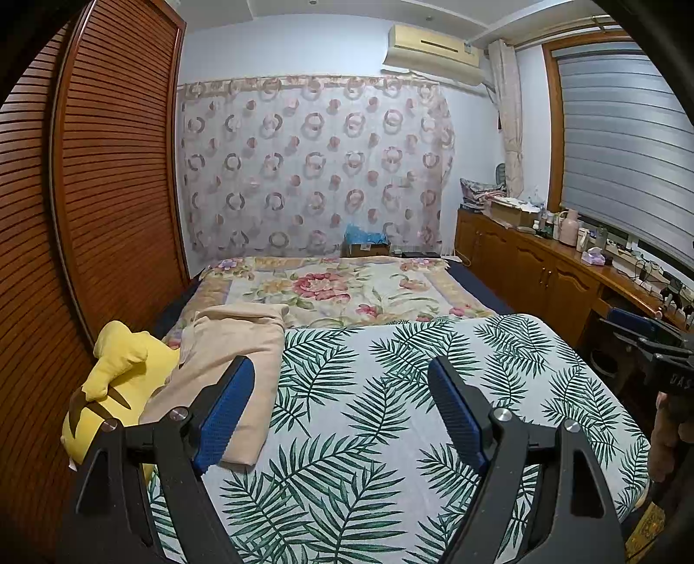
Give the 3D distance separating the surface at (310, 65) and the floral blanket at (338, 291). (in centimeters) Roughly is fine. Answer in JSON.
=> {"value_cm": 175}
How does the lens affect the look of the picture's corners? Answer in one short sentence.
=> The corners are dark, as if seen through a wide-angle lens.
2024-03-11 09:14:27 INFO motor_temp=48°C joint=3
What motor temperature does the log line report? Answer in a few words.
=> 48°C
What distance is there between the palm-leaf cloth at (391, 412) and the wooden cabinet at (542, 269) (centimeters)? Roughly is fine. Answer in JSON.
=> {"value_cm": 150}
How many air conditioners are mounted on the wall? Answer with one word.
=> One
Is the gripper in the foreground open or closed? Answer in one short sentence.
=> The gripper is open, with its two jaws spread well apart.
For this image, is the palm-leaf cloth at (391, 412) less than 12 cm away from the camera? Answer in JSON.
=> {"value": false}
Depth reading at the surface at (397, 284) (centimeters)? Roughly is fine. Answer in JSON.
=> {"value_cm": 122}
